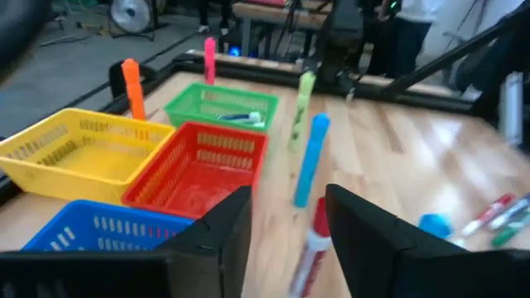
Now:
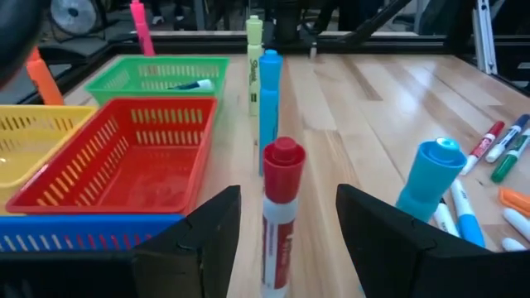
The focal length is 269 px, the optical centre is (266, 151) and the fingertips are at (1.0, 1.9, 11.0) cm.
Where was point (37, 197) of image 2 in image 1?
[136, 195]
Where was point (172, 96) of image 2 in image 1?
[233, 127]
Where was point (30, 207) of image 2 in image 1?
[132, 202]
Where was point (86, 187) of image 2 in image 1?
[160, 191]
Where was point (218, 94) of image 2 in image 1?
[268, 131]
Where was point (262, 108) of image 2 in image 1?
[308, 154]
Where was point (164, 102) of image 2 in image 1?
[226, 131]
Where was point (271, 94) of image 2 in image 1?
[316, 145]
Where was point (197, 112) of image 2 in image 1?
[250, 143]
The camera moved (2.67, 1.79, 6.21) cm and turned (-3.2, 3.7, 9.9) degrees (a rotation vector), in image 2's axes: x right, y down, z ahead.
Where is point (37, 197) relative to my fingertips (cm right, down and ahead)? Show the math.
In image 1: (136, 195)
Lens distortion: small
With the camera's turn undone = (136, 195) rotated by (3.2, -3.7, -9.9) degrees = (124, 205)
Shift in x = 124 - 37 = 87 px
Pixels from centre = 124 - 266 = -142 px
Depth = (focal length × move right - pixels from centre × move ahead) / shift = (269 × 2.67 - (-142) × 6.21) / 87 = (718.23 - (-881.82)) / 87 = 1600.05 / 87 = 18.4 cm
Right of the camera ≈ -15.9 cm
Down from the camera ≈ 3.2 cm
Offset = (right, down, depth) - fingertips = (-15.9, 3.2, 18.4) - (1.0, 1.9, 11.0) = (-16.9, 1.3, 7.4) cm
Between the fingers? no
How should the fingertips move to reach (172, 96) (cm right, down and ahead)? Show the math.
In image 1: (233, 127)
Lens distortion: small
With the camera's turn undone = (233, 127) rotated by (3.2, -3.7, -9.9) degrees = (210, 119)
Shift in x = 210 - 172 = 38 px
Pixels from centre = 210 - 266 = -56 px
Depth = (focal length × move right - pixels from centre × move ahead) / shift = (269 × 2.67 - (-56) × 6.21) / 38 = (718.23 - (-347.76)) / 38 = 1065.99 / 38 = 28.1 cm
Right of the camera = (x - centre x) × depth / focal length = (172 - 266) × 28.1 / 269 = -9.8 cm
Down from the camera = (y - centre y) × depth / focal length = (96 - 151) × 28.1 / 269 = -5.7 cm
Offset = (right, down, depth) - fingertips = (-9.8, -5.7, 28.1) - (1.0, 1.9, 11.0) = (-10.8, -7.6, 17.1) cm
Between the fingers? no
